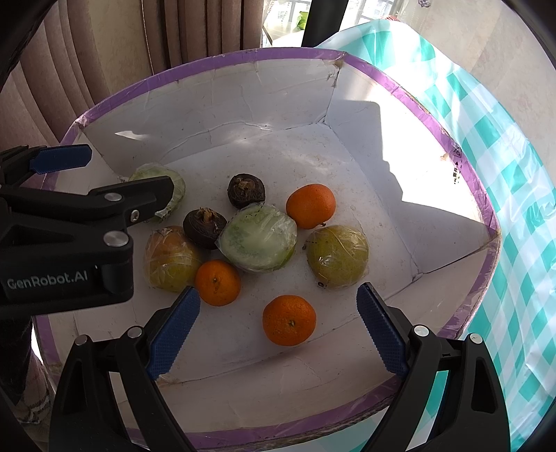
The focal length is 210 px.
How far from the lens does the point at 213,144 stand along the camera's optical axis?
0.240 meters

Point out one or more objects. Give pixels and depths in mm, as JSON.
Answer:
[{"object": "purple-rimmed white cardboard box", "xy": [243, 56], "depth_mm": 156}, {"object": "round orange mandarin", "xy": [289, 320], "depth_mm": 148}]

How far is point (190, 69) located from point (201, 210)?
13.9cm

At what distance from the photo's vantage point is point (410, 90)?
219 mm

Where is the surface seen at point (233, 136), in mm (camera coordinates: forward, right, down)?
(244, -57, -116)

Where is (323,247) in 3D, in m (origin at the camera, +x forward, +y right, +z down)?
(0.180, 0.037, 0.015)

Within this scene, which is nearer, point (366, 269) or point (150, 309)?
point (150, 309)

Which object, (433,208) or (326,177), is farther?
(326,177)

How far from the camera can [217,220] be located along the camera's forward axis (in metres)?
0.179

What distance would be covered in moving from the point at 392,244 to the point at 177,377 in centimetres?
25.2

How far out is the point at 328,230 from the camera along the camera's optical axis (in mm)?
187

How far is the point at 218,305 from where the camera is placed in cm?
15.7

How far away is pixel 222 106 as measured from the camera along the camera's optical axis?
201 millimetres

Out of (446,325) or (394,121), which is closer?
(446,325)

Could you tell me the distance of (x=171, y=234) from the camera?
166mm

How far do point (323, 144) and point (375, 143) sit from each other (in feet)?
0.230

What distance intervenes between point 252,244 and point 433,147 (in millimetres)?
184

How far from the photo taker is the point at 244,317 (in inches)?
6.79
